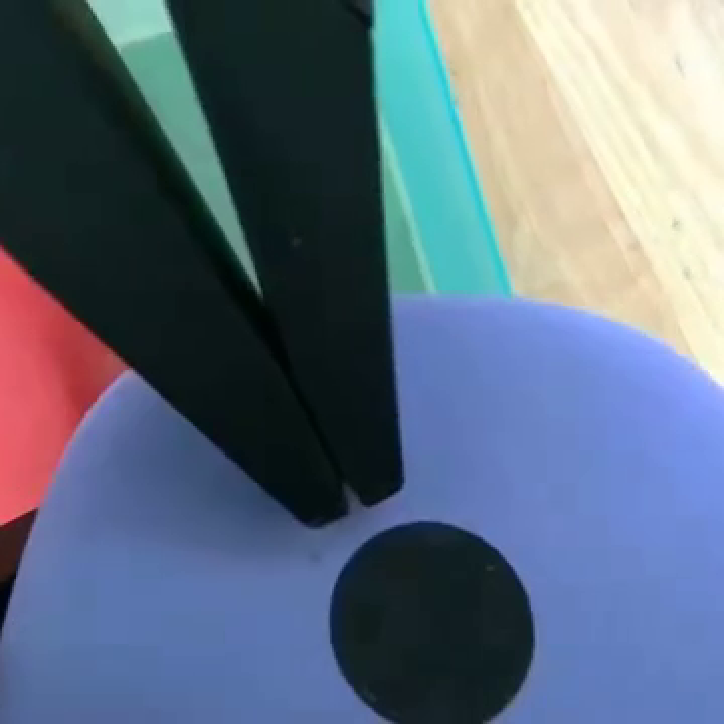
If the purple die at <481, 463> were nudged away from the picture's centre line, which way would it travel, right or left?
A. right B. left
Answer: A
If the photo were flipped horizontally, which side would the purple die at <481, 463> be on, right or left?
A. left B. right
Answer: A
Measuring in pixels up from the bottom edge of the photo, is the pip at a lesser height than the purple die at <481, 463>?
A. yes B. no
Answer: A
